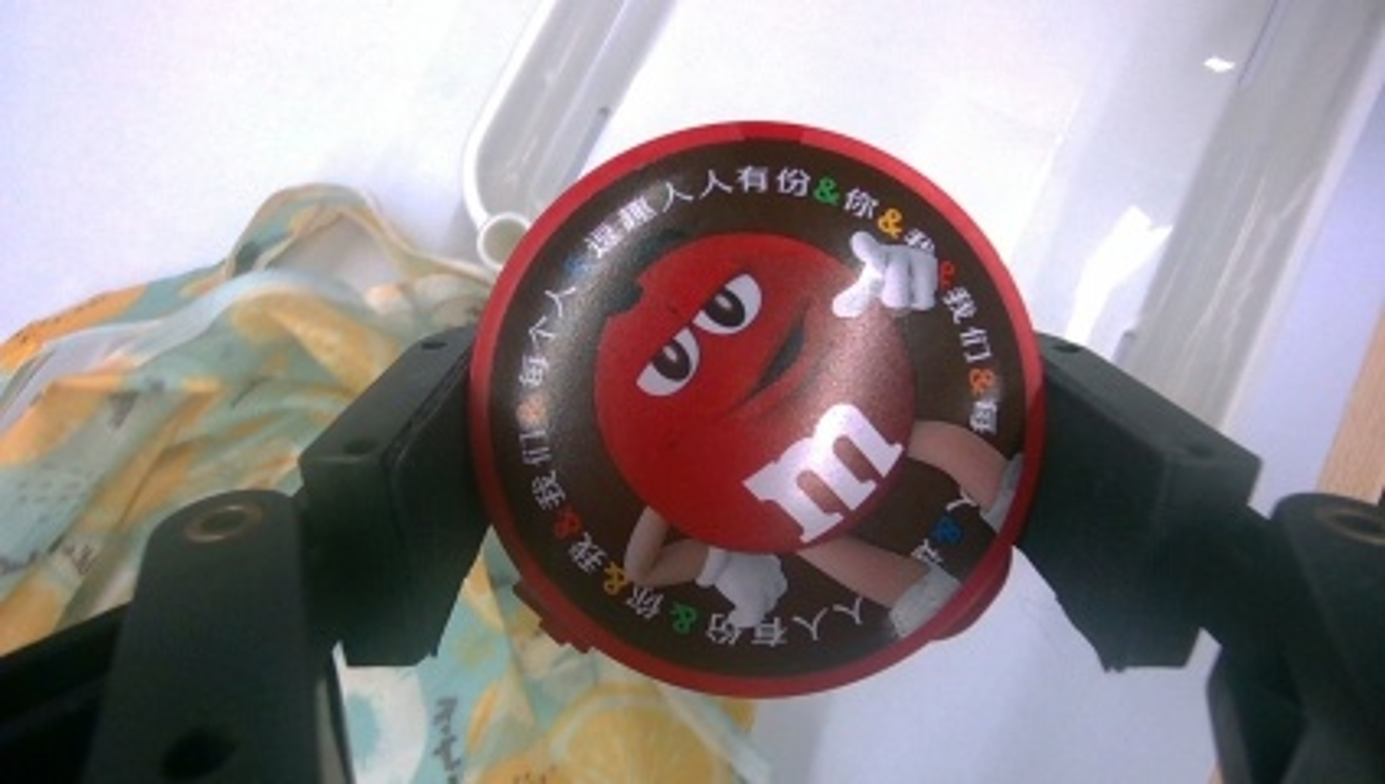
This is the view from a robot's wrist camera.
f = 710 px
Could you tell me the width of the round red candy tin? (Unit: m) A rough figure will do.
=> Probably around 0.07 m.
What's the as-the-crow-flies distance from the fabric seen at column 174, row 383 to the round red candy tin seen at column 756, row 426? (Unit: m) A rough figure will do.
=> Looks like 0.17 m.
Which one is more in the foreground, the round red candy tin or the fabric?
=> The round red candy tin sits closer.
